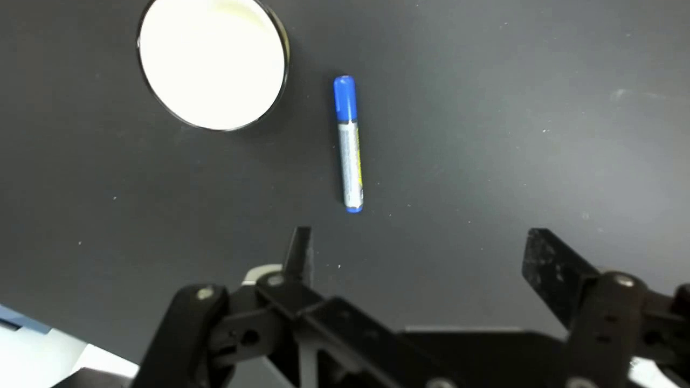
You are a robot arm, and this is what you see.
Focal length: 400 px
Prompt: Can the camera see the blue-capped marker right now? Reply YES or NO.
Response: YES

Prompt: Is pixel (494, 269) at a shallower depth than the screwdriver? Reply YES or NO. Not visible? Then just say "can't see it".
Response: can't see it

